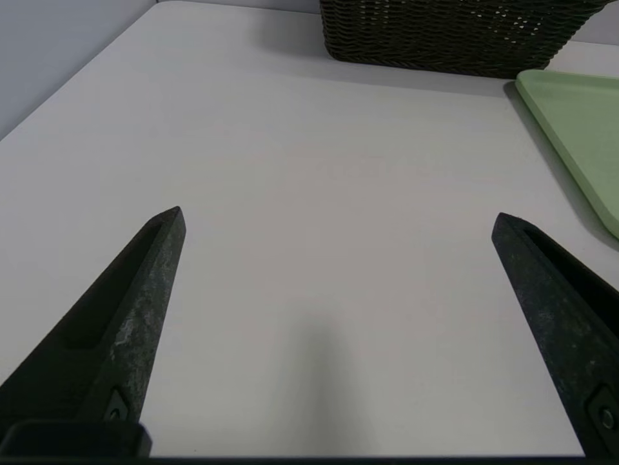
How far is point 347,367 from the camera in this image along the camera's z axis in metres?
0.192

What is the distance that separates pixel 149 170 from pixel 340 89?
0.675ft

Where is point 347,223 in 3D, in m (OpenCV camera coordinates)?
(0.024, -0.005, 0.264)

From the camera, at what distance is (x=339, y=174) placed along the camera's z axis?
303 millimetres

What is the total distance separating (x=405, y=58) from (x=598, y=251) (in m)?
0.274

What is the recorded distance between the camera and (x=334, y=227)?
0.261 m

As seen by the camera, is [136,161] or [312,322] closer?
[312,322]

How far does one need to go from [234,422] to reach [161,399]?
0.033 meters

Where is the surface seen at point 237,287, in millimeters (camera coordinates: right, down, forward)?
(-38, 29, 221)

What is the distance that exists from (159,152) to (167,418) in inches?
7.88

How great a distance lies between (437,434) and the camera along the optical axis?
0.568ft

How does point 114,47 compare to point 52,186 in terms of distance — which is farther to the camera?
point 114,47

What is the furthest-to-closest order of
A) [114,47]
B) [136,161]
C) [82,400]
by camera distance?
[114,47] > [136,161] > [82,400]

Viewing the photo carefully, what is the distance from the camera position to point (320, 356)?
195mm

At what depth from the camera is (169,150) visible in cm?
30.7

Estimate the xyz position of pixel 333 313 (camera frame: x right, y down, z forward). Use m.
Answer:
(0.012, 0.041, 0.213)

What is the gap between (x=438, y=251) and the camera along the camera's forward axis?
0.828 feet

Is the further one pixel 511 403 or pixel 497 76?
pixel 497 76

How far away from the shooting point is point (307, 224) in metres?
0.261

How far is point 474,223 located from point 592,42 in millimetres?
478

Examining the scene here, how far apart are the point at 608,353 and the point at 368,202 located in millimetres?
211

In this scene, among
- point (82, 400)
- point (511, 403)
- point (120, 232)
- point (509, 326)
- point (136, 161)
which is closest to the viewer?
point (82, 400)

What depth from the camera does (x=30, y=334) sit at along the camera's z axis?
0.628 feet
